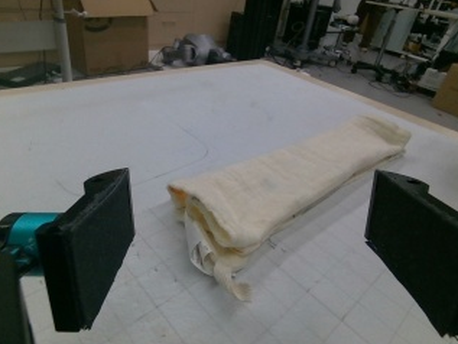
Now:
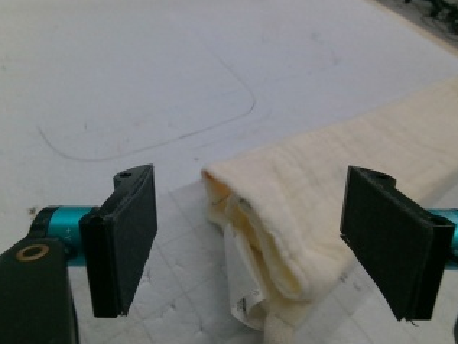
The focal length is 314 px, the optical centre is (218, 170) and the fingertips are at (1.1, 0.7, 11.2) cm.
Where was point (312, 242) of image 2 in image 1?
[246, 222]
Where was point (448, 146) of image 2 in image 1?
[344, 158]
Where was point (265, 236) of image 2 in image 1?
[208, 215]
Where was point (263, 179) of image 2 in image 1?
[210, 189]
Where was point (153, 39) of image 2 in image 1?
[131, 119]
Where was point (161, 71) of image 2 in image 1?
[138, 139]
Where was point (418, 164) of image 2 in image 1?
[320, 170]
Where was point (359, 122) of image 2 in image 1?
[280, 151]
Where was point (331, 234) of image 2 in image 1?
[259, 216]
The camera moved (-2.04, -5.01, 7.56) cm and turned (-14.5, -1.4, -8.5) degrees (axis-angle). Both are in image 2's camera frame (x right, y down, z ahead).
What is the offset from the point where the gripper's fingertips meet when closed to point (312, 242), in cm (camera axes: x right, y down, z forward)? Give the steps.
Same point in image 1: (246, 222)
Lens distortion: small
Corrected for the turn = (246, 222) rotated by (14.5, 1.4, 8.5) degrees = (251, 146)
Parallax in y = 146 - 242 = -96 px
Pixels from centre = 146 - 170 = -24 px
Depth = (focal length · move down - pixels from centre · move ahead) / parallax = (314 · (-5.01) - (-24) · 7.56) / (-96) = (-1573.14 - (-181.44)) / (-96) = -1391.7 / (-96) = 14.5 cm
Right of the camera = (x - centre x) · depth / focal length = (312 - 218) · 14.5 / 314 = 4.3 cm
Down from the camera = (y - centre y) · depth / focal length = (242 - 170) · 14.5 / 314 = 3.3 cm
From the fingertips = (right, down, depth) - fingertips = (4.3, 3.3, 14.5) - (1.1, 0.7, 11.2) = (3.2, 2.6, 3.3) cm
If I closed now, would that point be between the fingertips? no
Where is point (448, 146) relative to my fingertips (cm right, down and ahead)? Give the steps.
Same point in image 1: (344, 158)
Lens distortion: small
Corrected for the turn = (344, 158) rotated by (14.5, 1.4, 8.5) degrees = (364, 96)
Parallax in x = 364 - 448 = -84 px
Pixels from centre = 364 - 218 = 146 px
Depth = (focal length · move right - pixels from centre · move ahead) / parallax = (314 · (-2.04) - 146 · 7.56) / (-84) = (-640.56 - 1103.76) / (-84) = -1744.32 / (-84) = 20.8 cm
Right of the camera ≈ 15.5 cm
Down from the camera ≈ -1.6 cm
From the fingertips = (right, down, depth) - fingertips = (15.5, -1.6, 20.8) - (1.1, 0.7, 11.2) = (14.4, -2.3, 9.6) cm
If I closed now, would that point be between the fingertips? no
